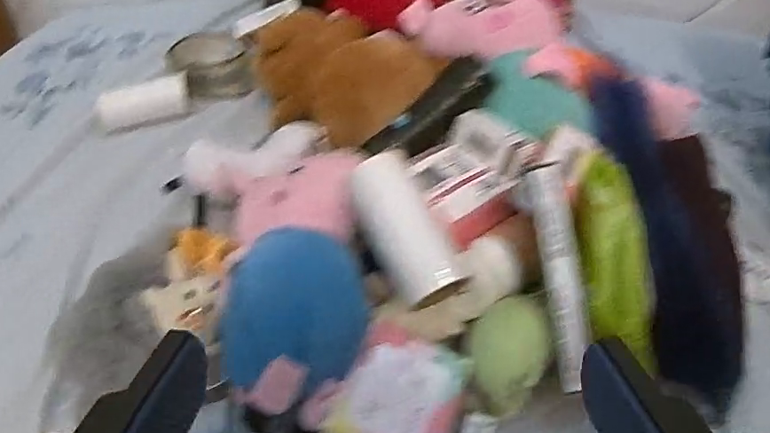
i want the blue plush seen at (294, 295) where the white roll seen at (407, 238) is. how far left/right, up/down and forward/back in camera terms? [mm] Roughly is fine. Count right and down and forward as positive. (+67, -32, +22)
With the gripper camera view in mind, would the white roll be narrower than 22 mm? No.
